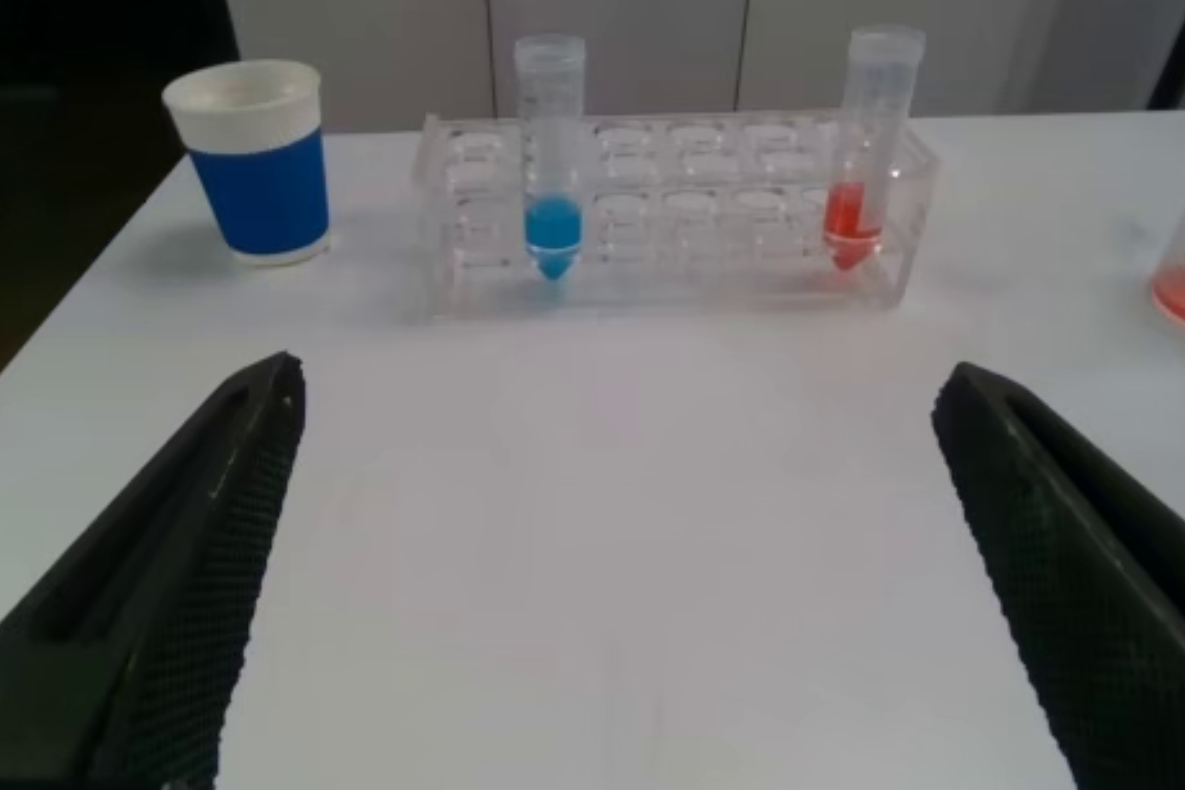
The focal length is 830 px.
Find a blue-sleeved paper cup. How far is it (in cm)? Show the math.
Pixel: (244, 170)
Opposite edges: (239, 61), (252, 263)
Apparent size = √((252 − 239)² + (263 − 61)²) = 202 px
Physical size ≈ 10.8 cm
Depth = focal length × physical size ÷ apparent size = 830 × 10.8 ÷ 202 = 44.4 cm
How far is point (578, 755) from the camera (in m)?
0.240
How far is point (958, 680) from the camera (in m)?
0.255
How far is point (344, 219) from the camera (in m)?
0.506
